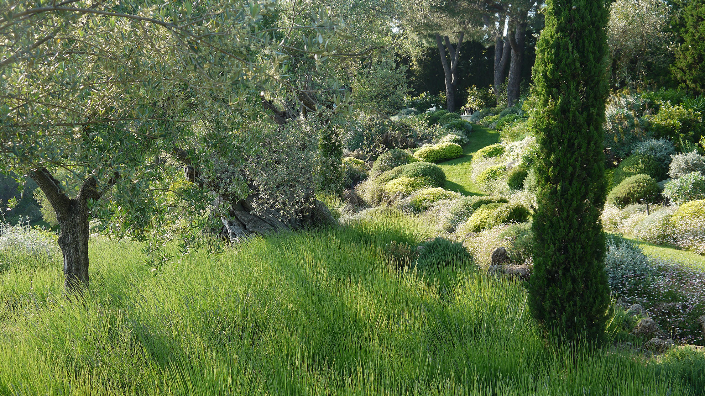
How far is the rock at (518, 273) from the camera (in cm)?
609.4
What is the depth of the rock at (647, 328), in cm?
457.0
